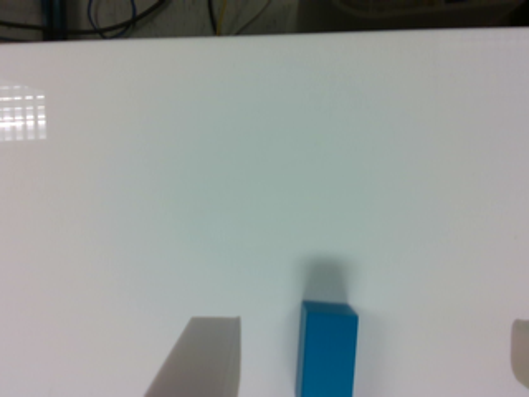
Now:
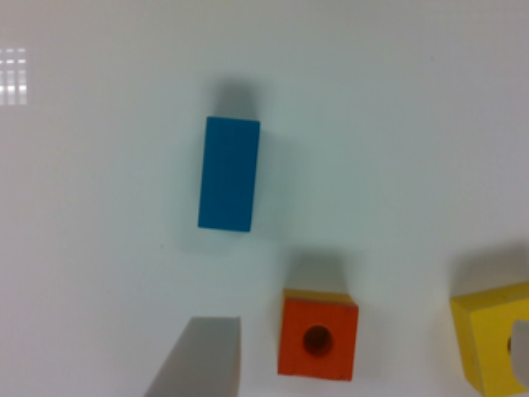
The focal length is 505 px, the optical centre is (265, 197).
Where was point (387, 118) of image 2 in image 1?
[472, 294]
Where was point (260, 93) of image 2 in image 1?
[348, 272]
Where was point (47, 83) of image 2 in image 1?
[145, 267]
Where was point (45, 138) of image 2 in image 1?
[144, 319]
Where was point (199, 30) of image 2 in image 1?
[289, 214]
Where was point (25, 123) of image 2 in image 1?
[125, 305]
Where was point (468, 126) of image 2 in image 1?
out of view
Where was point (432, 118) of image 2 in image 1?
[515, 293]
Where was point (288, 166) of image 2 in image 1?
[377, 341]
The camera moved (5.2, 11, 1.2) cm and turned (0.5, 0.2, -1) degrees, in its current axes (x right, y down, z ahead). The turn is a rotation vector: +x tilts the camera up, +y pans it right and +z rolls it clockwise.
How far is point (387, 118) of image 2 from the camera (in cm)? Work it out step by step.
In image 1: (472, 294)
Lens distortion: small
Corrected for the turn = (472, 294) rotated by (-0.5, -0.2, 1) degrees = (469, 302)
Parallax in y = 302 − 118 = 184 px
Pixels from centre = 302 − 197 = 105 px
Depth = (focal length × move down − pixels from centre × move ahead) / parallax = (505 × 11 − 105 × 1.2) / 184 = (5555 − 126) / 184 = 5429 / 184 = 29.5 cm
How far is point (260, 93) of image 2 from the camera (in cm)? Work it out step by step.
In image 1: (348, 272)
Lens distortion: small
Corrected for the turn = (348, 272) rotated by (-0.5, -0.2, 1) degrees = (345, 278)
Parallax in y = 278 − 93 = 185 px
Pixels from centre = 278 − 197 = 81 px
Depth = (focal length × move down − pixels from centre × move ahead) / parallax = (505 × 11 − 81 × 1.2) / 185 = (5555 − 97.2) / 185 = 5457.8 / 185 = 29.5 cm
